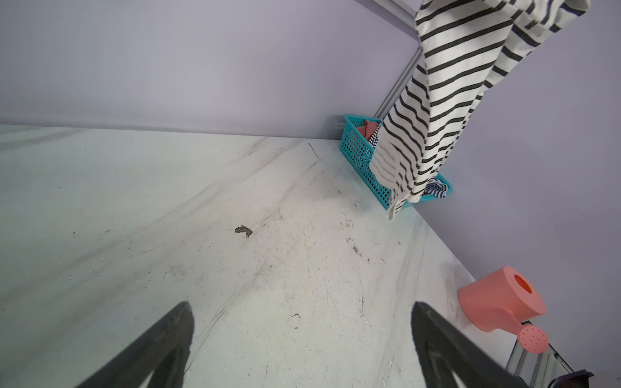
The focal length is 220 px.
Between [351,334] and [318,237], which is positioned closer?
[351,334]

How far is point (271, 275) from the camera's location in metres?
0.377

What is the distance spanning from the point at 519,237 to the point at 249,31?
835mm

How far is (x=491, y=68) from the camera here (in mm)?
224

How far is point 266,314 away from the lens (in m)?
0.333

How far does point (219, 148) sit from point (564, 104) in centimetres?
82.3

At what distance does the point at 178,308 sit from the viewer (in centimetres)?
8.7

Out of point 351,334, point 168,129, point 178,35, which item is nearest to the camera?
point 351,334

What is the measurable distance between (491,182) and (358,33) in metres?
0.544

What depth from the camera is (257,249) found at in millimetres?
397

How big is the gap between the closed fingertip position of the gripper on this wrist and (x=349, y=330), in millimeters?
333

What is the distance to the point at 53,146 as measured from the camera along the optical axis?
361mm

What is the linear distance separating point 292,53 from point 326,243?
429 mm

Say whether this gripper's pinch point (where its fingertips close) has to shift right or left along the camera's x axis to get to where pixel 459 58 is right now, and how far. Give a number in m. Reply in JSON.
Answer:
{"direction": "right", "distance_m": 0.152}

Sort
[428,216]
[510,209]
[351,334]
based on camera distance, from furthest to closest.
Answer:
[428,216], [510,209], [351,334]

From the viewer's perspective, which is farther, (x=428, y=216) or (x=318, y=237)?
(x=428, y=216)

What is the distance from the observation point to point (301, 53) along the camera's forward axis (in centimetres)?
54.0

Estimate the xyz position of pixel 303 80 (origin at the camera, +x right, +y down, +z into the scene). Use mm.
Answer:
(-4, -283, 600)

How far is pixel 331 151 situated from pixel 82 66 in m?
0.602

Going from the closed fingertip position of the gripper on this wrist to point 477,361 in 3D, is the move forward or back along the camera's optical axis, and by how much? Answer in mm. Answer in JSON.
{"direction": "back", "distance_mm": 31}

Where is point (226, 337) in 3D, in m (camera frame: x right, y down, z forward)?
(-0.106, 0.185, 0.295)

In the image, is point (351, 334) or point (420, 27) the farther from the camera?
point (351, 334)

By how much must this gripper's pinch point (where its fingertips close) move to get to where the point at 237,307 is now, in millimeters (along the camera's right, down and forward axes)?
(-99, 110, 229)

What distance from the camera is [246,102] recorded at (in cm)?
56.6

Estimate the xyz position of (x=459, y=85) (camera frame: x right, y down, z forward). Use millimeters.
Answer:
(163, -103, 229)

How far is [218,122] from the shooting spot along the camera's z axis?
22.37 inches

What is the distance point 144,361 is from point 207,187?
15.85 inches
